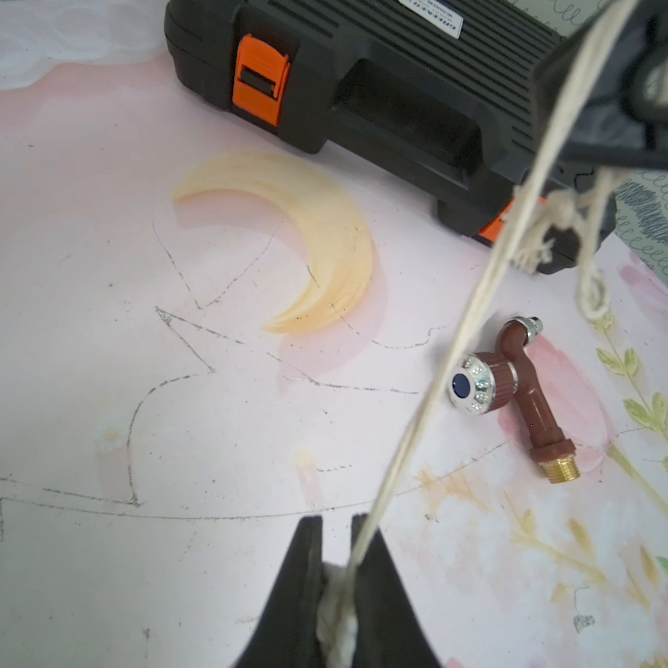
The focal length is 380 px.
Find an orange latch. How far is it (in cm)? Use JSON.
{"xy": [263, 65], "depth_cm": 26.0}
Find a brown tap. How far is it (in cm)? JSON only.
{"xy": [497, 379], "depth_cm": 23.9}
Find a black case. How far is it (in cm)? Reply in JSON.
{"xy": [419, 98], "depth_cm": 29.2}
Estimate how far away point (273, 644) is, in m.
0.059
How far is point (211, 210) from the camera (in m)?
0.268
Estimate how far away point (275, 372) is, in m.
0.235
